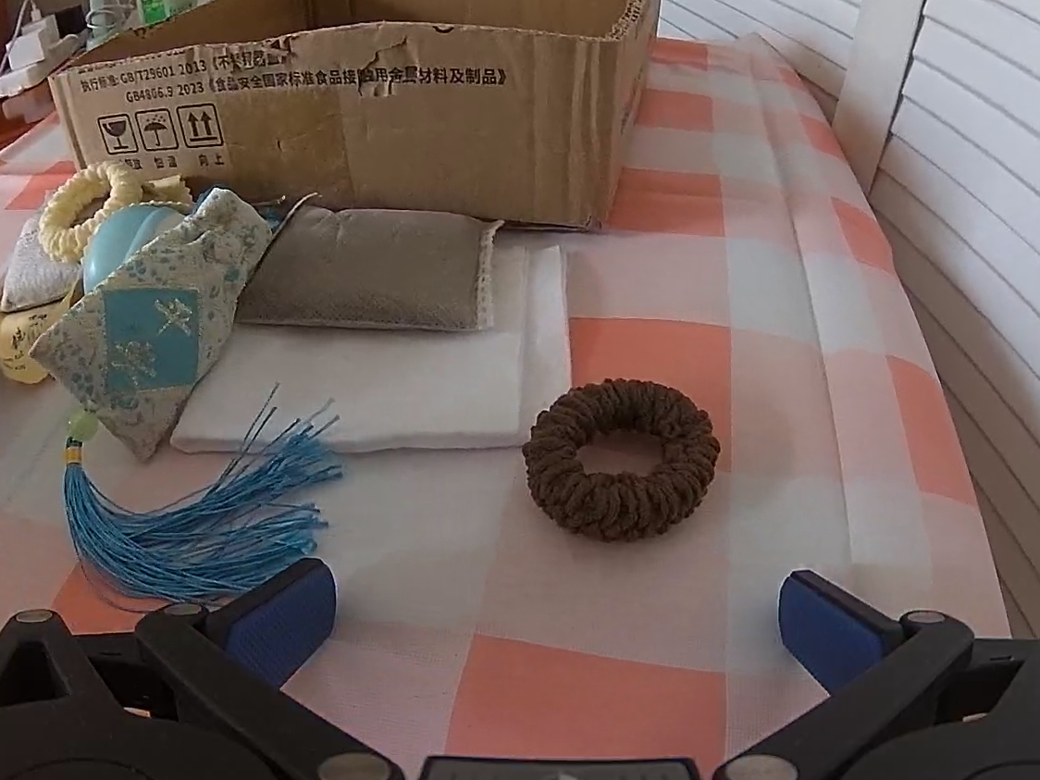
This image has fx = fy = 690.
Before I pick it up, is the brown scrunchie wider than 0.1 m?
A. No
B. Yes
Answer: A
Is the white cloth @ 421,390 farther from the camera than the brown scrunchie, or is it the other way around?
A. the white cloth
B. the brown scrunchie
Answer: A
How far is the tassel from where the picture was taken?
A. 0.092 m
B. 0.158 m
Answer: B
